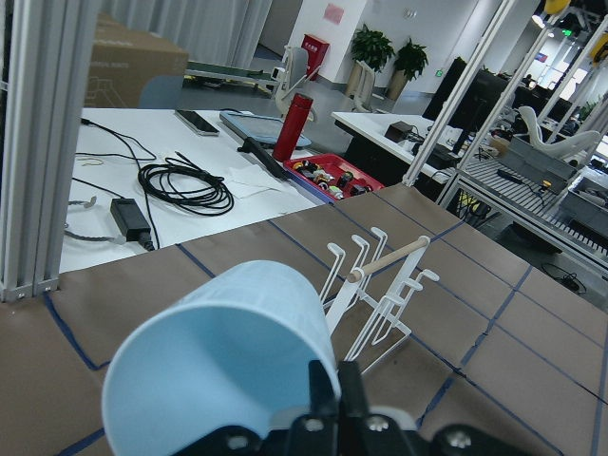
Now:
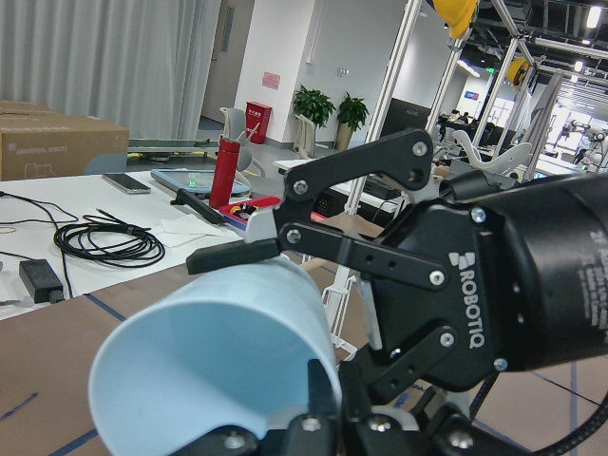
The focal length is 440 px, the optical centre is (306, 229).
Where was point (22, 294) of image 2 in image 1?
[115, 231]
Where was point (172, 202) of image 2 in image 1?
[239, 149]
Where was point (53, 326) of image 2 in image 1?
[154, 273]
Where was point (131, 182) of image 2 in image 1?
[201, 123]
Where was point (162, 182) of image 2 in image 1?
[230, 126]
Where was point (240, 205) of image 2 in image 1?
[303, 162]
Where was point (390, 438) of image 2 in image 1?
on the gripper
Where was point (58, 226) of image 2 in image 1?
[139, 164]
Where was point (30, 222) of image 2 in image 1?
[115, 156]
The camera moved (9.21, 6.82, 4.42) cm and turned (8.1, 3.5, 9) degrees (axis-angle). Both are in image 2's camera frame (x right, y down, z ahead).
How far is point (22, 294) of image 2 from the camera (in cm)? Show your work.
Match in image 1: (115, 231)
Lens distortion: small
Without the rotation = (115, 231) rotated by (-8.1, -3.5, -9) degrees = (87, 328)
Parallax in x = 87 − 22 = 65 px
Pixels from centre = 87 − 306 = -219 px
Depth = (focal length × move right − pixels from centre × move ahead) / parallax = (440 × 9.21 − (-219) × 4.42) / 65 = (4052.4 − (-967.98)) / 65 = 5020.38 / 65 = 77.2 cm
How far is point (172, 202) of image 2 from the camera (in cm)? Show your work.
Match in image 1: (239, 149)
Lens distortion: small
Without the rotation = (239, 149) rotated by (-8.1, -3.5, -9) degrees = (206, 225)
Parallax in x = 206 − 172 = 34 px
Pixels from centre = 206 − 306 = -100 px
Depth = (focal length × move right − pixels from centre × move ahead) / parallax = (440 × 9.21 − (-100) × 4.42) / 34 = (4052.4 − (-442)) / 34 = 4494.4 / 34 = 132.2 cm
